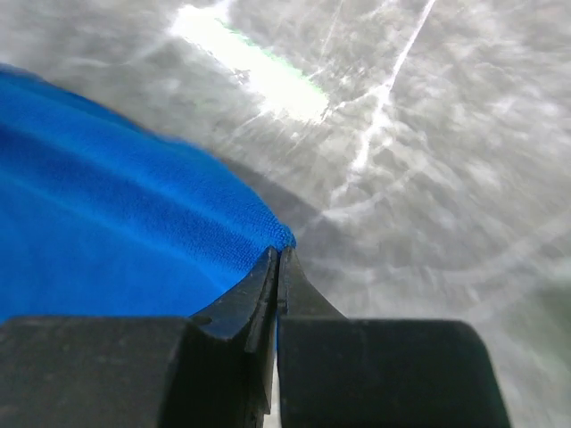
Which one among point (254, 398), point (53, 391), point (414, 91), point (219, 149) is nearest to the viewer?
point (53, 391)

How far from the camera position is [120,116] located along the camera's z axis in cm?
23.9

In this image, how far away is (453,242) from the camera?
21.8 cm

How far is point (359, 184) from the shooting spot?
0.221 m

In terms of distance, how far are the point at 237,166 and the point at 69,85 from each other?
0.437 ft

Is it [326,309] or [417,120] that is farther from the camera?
[417,120]

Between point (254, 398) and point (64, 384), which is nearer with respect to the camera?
point (64, 384)

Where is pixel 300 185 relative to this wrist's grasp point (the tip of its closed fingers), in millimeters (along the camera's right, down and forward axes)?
(10, -37, 78)

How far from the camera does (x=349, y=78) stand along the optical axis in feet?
0.693

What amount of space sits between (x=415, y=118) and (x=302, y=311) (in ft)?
0.547

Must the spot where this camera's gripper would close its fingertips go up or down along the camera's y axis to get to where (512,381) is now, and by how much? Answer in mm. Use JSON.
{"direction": "down", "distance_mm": 92}

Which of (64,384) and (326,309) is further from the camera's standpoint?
(326,309)

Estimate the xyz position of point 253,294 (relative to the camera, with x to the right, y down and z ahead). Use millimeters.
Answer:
(-10, 22, 93)

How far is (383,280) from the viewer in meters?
0.229

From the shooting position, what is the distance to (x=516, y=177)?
20.6 centimetres

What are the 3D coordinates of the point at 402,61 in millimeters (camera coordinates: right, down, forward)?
(65, -89, 205)

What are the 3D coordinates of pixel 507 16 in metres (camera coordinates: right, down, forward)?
(0.119, -0.109, 0.192)

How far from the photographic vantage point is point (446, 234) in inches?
8.57

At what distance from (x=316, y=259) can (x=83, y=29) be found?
0.722 feet

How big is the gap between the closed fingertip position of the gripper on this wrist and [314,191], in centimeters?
8.6

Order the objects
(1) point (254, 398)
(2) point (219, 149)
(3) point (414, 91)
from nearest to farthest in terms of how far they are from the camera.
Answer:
(1) point (254, 398)
(3) point (414, 91)
(2) point (219, 149)

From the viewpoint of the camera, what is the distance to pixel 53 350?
0.032m

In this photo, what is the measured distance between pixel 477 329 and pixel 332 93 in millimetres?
177

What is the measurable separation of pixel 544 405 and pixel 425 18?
0.255m

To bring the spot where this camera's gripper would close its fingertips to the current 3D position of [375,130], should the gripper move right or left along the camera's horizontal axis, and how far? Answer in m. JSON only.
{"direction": "right", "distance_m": 0.056}

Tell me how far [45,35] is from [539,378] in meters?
0.401

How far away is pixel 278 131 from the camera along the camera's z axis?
22.3cm
